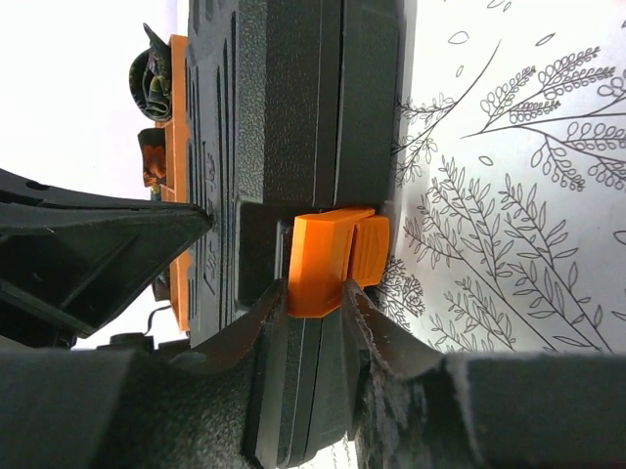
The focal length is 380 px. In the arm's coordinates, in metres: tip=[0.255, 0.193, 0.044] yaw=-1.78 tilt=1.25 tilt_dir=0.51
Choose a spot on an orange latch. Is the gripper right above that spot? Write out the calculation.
Orange latch: at (339, 244)
Spot straight below the gripper: (372, 280)
Gap right in the image: about 0.012 m (measured parallel to the ground, though from here the point appears left of the landing spot)
Gap up in the image: about 0.017 m
Image right, in the arm's axes = (cos(yaw), sin(yaw)) = (cos(-1.78), sin(-1.78)) = (-0.208, -0.978)
Image up, in the arm's axes = (-sin(yaw), cos(yaw)) = (0.978, -0.208)
Move = gap right * image right + gap up * image up = 0.012 * (-0.208, -0.978) + 0.017 * (0.978, -0.208) = (0.014, -0.015) m
Goal = tip + move = (0.255, 0.193) + (0.014, -0.015) = (0.269, 0.178) m
Distance to move = sqrt(0.014^2 + (-0.015)^2) = 0.021 m
Lined up (within 0.02 m)? 0.021 >= 0.02, so no
